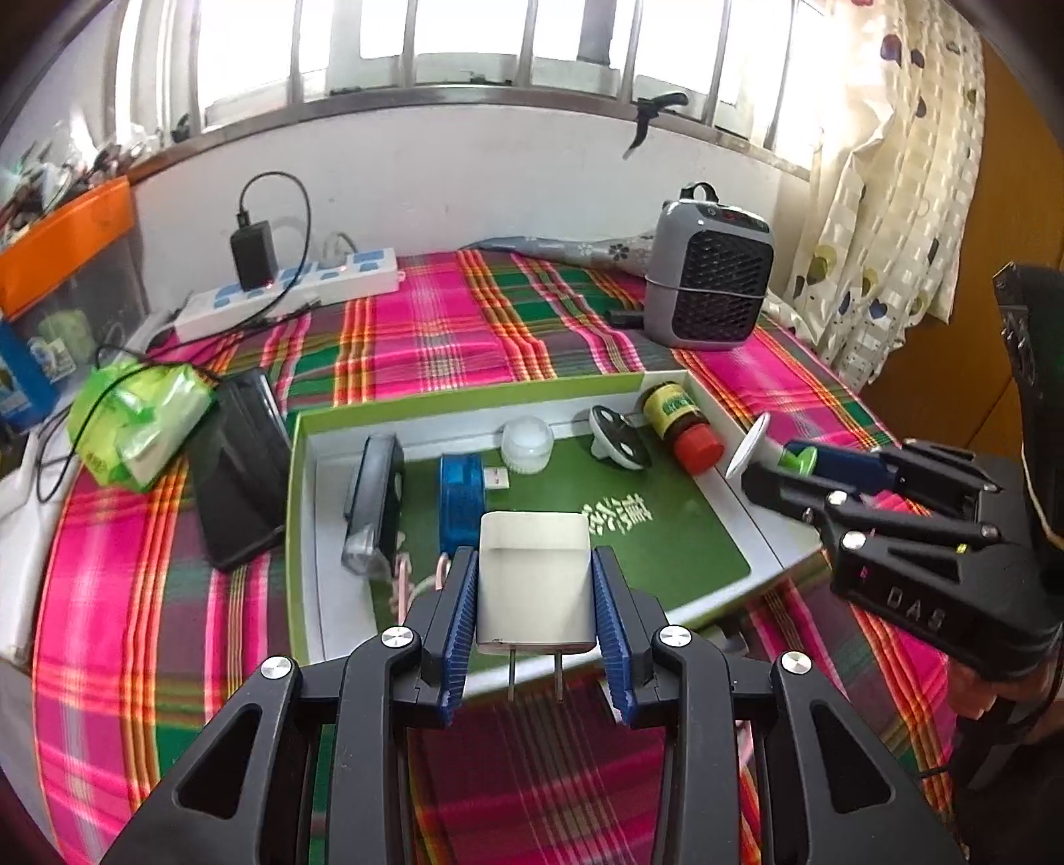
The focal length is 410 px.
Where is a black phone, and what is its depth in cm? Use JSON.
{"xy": [243, 472], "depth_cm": 19.8}
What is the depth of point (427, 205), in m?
0.428
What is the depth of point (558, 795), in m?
0.119
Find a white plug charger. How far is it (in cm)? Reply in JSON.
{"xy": [533, 579], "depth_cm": 10.9}
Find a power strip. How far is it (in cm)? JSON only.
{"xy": [292, 299], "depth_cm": 33.4}
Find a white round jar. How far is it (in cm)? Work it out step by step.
Location: (528, 444)
Opposite edges: (522, 474), (531, 416)
Size in pixels = sqrt((531 - 522)^2 + (474 - 416)^2) = 59 px
True size: about 3.2 cm
Distance = focal length * true size / size in pixels = 410 * 3.2 / 59 = 22.2 cm
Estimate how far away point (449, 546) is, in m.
0.173
